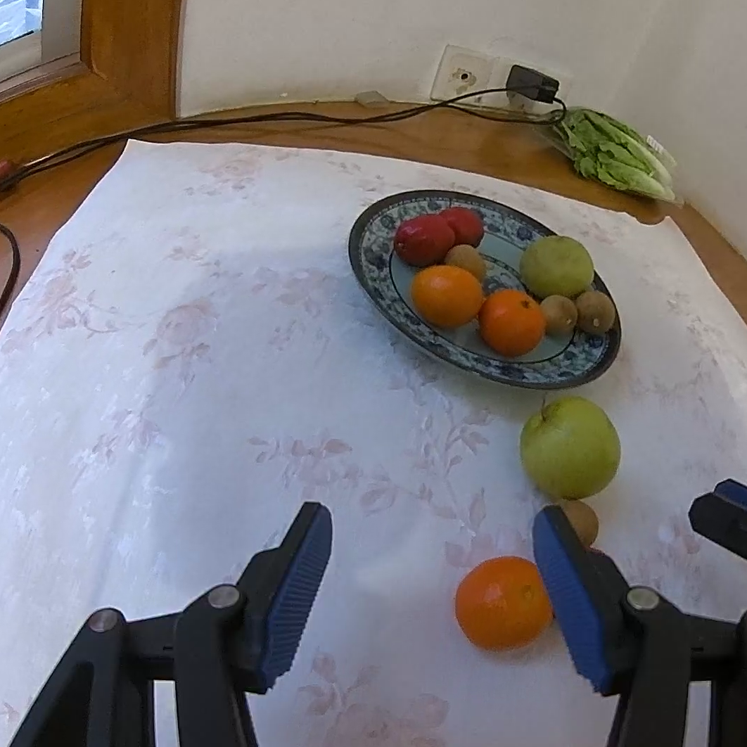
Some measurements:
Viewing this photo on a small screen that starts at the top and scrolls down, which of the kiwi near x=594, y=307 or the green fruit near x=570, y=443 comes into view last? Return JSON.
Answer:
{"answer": "the green fruit"}
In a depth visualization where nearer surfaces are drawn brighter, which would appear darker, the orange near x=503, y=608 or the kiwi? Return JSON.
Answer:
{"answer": "the kiwi"}
